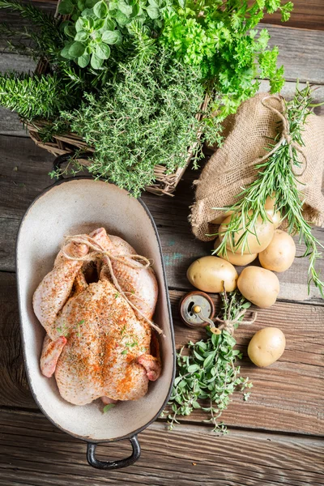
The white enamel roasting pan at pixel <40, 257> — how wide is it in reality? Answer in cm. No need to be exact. 21 cm, roughly.
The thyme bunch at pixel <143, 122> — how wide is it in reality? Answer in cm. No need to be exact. 17 cm, roughly.
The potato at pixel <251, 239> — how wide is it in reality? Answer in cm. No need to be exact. 6 cm, roughly.
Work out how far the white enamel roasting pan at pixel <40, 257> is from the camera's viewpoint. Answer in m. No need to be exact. Close to 1.07 m.
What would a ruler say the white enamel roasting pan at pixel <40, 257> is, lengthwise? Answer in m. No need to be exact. Somewhere around 0.41 m.
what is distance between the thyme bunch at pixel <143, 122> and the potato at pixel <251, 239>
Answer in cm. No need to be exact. They're about 24 cm apart.
